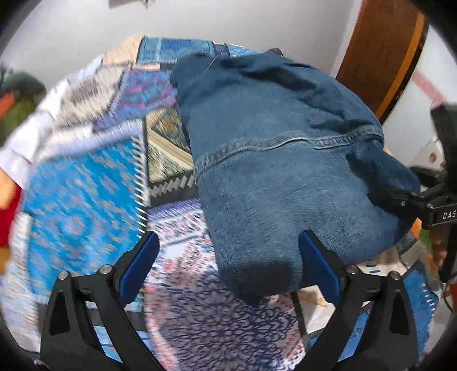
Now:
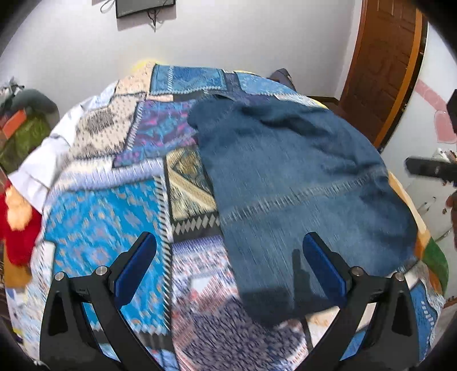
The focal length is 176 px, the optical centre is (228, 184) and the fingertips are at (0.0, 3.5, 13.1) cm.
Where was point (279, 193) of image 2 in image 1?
[258, 137]
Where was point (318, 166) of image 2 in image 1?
[302, 118]
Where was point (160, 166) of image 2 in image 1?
[139, 126]
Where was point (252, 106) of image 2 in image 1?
[233, 59]
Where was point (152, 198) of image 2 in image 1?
[130, 160]
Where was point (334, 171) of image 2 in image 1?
[319, 125]
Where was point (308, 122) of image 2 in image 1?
[292, 74]
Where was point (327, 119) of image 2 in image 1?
[313, 74]
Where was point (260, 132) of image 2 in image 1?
[242, 84]
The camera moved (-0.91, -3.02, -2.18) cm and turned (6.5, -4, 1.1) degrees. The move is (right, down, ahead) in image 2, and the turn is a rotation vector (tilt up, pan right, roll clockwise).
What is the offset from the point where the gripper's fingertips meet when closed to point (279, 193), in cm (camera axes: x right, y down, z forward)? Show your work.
Match in image 1: (258, 137)
Lens distortion: small
With the camera's turn undone = (258, 137) rotated by (-6.5, 4, -1.1) degrees = (269, 157)
Disparity in y = 157 - 193 = -36 px
Pixels from centre = 157 - 184 = -27 px
Depth = (focal length · move down - pixels from centre · move ahead) / disparity = (176 · (-3.02) - (-27) · (-2.18)) / (-36) = (-531.52 - 58.86) / (-36) = -590.38 / (-36) = 16.4 cm
Right of the camera ≈ 4.9 cm
Down from the camera ≈ 0.9 cm
From the fingertips = (right, down, depth) - fingertips = (4.9, 0.9, 16.4) - (0.0, 3.5, 13.1) = (4.9, -2.6, 3.3) cm
Between the fingers? no
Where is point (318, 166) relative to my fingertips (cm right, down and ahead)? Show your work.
Match in image 1: (302, 118)
Lens distortion: too large to triangulate
Estimated depth ≈ 17.9 cm
Right of the camera ≈ 10.1 cm
Down from the camera ≈ -2.0 cm
From the fingertips = (right, down, depth) - fingertips = (10.1, -2.0, 17.9) - (0.0, 3.5, 13.1) = (10.1, -5.5, 4.8) cm
Between the fingers? no
